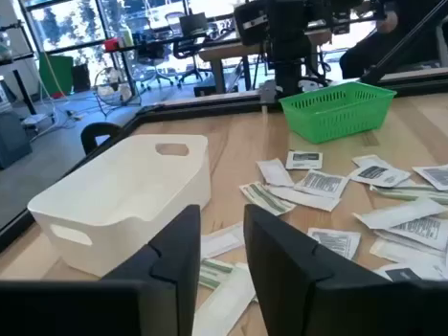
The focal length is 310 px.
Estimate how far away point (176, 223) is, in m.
0.089
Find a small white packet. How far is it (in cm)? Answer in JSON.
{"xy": [302, 160], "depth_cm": 47.2}
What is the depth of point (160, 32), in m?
4.547
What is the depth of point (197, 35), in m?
3.890
